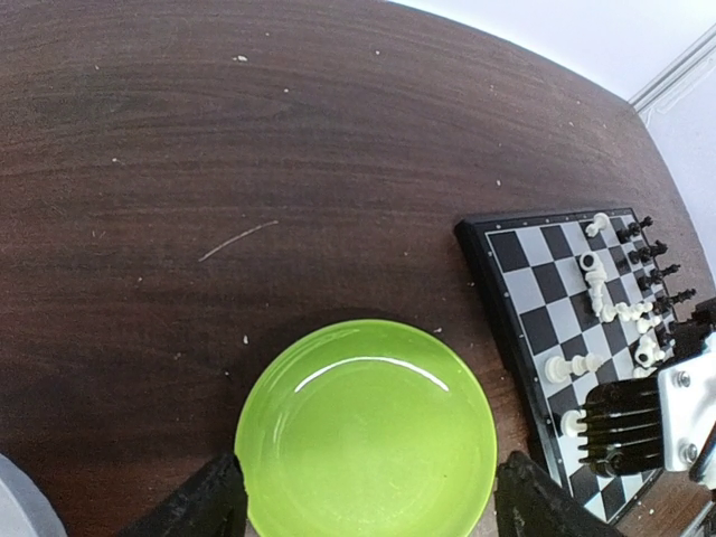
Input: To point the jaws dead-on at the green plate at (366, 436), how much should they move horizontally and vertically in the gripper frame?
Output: Go 0.1 inches left and 3.0 inches down.
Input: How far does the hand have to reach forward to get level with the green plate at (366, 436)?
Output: 3.2 inches more.
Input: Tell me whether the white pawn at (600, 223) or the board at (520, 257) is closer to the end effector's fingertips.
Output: The closer one is the board.
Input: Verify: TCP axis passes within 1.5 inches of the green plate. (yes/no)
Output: No.
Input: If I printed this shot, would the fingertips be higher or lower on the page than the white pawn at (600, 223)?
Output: In the shot, the fingertips appear lower than the white pawn at (600, 223).
